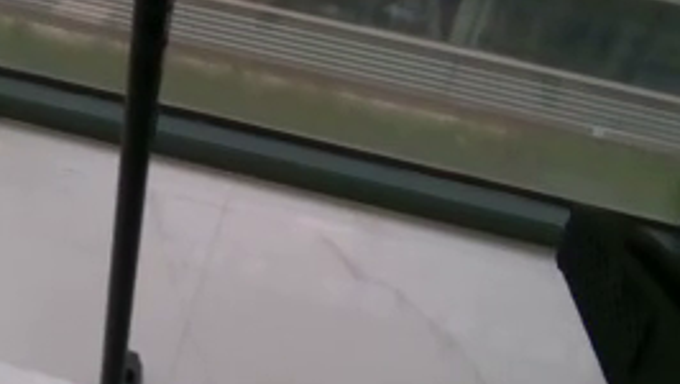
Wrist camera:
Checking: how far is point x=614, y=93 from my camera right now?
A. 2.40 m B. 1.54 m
B
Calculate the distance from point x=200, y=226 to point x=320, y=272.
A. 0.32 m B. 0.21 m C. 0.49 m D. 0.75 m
B
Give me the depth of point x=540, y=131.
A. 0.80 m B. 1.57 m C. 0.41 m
B
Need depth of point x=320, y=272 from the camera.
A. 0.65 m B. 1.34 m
B
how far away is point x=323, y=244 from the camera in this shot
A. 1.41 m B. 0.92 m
A
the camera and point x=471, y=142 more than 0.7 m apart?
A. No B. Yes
B
